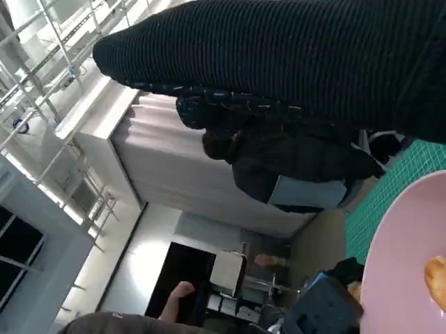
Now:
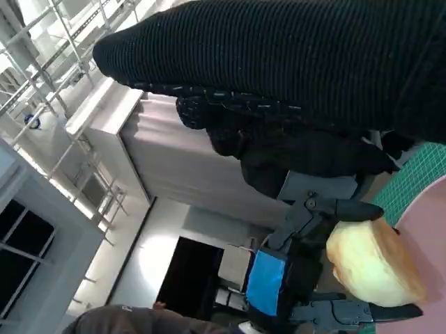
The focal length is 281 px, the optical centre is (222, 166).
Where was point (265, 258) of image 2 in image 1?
moved
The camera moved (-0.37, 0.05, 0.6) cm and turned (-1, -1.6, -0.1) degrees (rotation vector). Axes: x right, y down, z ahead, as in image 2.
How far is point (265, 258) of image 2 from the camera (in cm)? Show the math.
In image 1: it moved, so can't triangulate
Depth: about 22.4 cm
